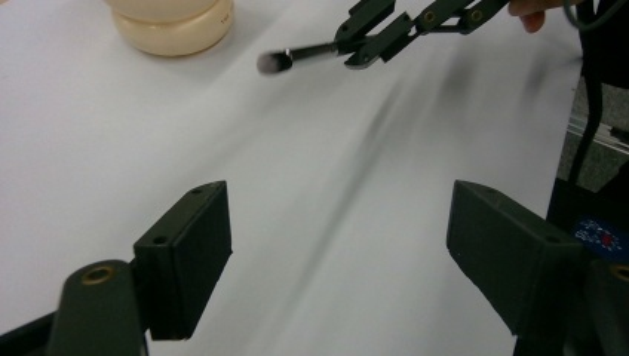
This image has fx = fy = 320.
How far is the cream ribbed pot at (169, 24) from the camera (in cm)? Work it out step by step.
Actual span: about 8.8 cm
Opposite edges: (117, 28), (229, 28)
Span in pixels = 229 - 117 = 112 px
Depth = focal length * actual span / span in pixels = 320 * 8.8 / 112 = 25.1 cm
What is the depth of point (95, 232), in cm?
20.0
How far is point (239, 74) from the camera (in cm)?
27.0
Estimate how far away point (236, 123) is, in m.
0.25
